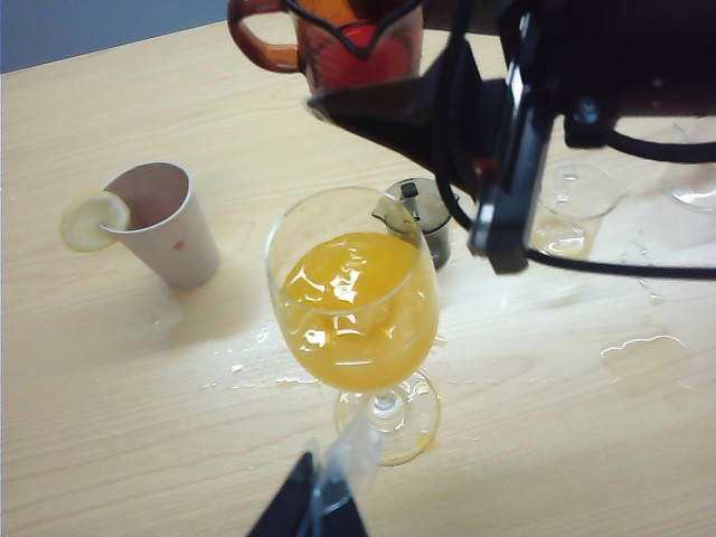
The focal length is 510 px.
Suppose the orange juice @ column 356, row 302 is pushed on its left side, camera view. Does it slide toward the paper cup @ column 168, row 234? -> no
Is a small leftward camera yaw a good way to centre the paper cup @ column 168, row 234? -> yes
If the orange juice @ column 356, row 302 and the lemon slice @ column 97, row 209 traded places in a tray, with the orange juice @ column 356, row 302 moving to where the lemon slice @ column 97, row 209 is, which way in the image would the orange juice @ column 356, row 302 move, left or right? -> left
If a cord tied at the lens exactly reached the lemon slice @ column 97, row 209, would it be too short for the orange juice @ column 356, row 302? -> no
If a depth image from this camera shows near things brighter, would the orange juice @ column 356, row 302 appear brighter than the lemon slice @ column 97, row 209? -> yes
